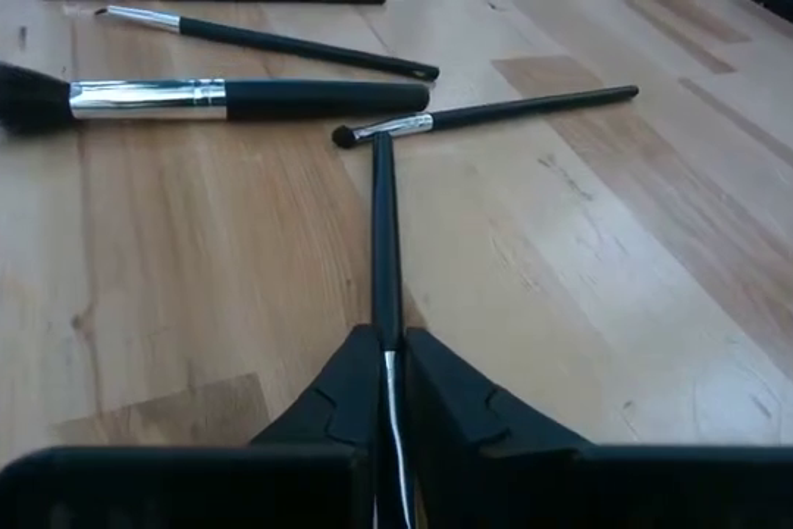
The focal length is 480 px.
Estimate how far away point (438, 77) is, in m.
0.170
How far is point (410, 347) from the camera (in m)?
0.094
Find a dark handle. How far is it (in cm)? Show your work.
Location: (193, 28)
Edges: (179, 25), (437, 74)
Span in pixels = √((437 - 179)² + (74 - 25)²) = 263 px
Actual span ≈ 9.2 cm
Distance = focal length × actual span / span in pixels = 480 × 9.2 / 263 = 16.8 cm
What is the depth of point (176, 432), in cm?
8.9
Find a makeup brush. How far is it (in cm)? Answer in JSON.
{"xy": [428, 122], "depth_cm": 14.9}
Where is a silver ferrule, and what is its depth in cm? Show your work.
Location: (174, 97)
Edges: (69, 99), (225, 99)
Span in pixels = 225 - 69 = 156 px
Actual span ≈ 4.0 cm
Distance = focal length × actual span / span in pixels = 480 × 4.0 / 156 = 12.3 cm
